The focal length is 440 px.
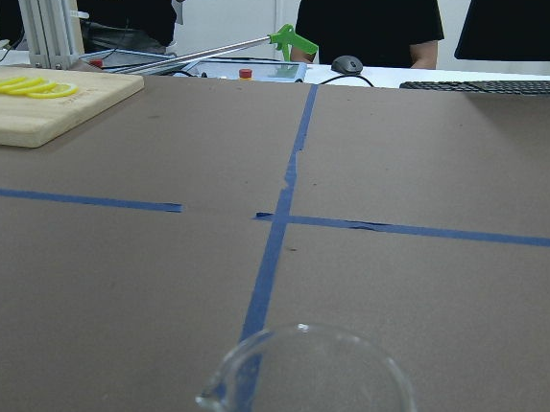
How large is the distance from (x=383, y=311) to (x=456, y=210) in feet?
0.446

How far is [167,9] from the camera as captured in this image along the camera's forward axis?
164.6 cm

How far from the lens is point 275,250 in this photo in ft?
0.905

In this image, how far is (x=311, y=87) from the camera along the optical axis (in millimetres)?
637

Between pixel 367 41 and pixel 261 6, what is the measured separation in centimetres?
107.0

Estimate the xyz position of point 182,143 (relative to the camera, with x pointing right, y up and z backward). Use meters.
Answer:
(-0.091, 0.062, -0.433)

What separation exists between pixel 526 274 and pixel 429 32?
4.624 feet

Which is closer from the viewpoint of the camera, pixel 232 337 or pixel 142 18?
pixel 232 337

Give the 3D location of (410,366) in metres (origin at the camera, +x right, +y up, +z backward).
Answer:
(0.060, -0.072, -0.200)

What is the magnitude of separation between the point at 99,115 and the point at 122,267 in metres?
0.302

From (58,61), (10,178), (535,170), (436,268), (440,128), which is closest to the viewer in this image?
(436,268)

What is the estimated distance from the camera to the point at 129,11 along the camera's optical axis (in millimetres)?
1561

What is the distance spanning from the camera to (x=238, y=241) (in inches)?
11.15

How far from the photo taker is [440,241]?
0.956 feet

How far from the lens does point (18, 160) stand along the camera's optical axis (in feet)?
1.258

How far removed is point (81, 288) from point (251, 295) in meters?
0.093

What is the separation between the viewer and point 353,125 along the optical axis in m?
0.496

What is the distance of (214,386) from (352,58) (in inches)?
45.91

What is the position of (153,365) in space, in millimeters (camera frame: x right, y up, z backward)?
(-54, -70, -195)

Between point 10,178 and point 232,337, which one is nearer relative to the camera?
point 232,337

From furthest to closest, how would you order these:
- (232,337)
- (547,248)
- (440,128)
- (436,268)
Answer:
(440,128) → (547,248) → (436,268) → (232,337)

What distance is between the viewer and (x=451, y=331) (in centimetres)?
22.0

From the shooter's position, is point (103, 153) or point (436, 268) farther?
point (103, 153)
